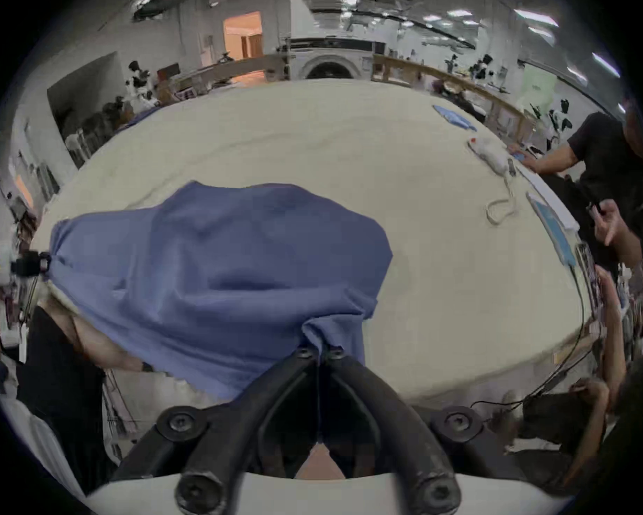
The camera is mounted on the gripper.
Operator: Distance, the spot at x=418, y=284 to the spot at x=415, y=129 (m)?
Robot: 0.347m
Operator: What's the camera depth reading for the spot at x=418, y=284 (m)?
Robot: 0.138m
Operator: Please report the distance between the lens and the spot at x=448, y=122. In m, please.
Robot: 0.397m
